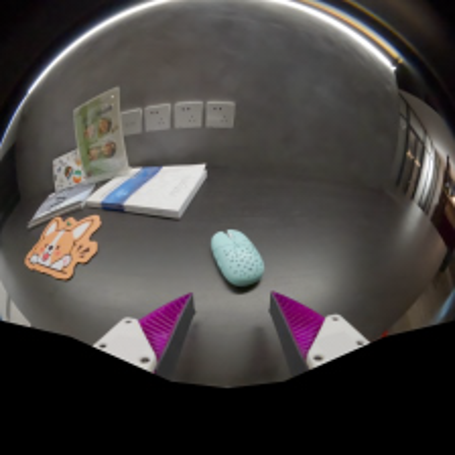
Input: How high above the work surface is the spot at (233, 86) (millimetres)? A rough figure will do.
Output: 295 mm.
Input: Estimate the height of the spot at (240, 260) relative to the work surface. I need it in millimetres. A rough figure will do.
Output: 30 mm.
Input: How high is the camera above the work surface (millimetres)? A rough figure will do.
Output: 209 mm.
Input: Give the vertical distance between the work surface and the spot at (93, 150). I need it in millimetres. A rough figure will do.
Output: 130 mm.
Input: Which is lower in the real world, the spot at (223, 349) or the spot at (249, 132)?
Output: The spot at (223, 349).
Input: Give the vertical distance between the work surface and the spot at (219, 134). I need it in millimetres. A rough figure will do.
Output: 122 mm.
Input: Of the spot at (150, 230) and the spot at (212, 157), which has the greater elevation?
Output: The spot at (212, 157).
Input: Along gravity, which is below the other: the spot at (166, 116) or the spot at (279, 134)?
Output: The spot at (279, 134).
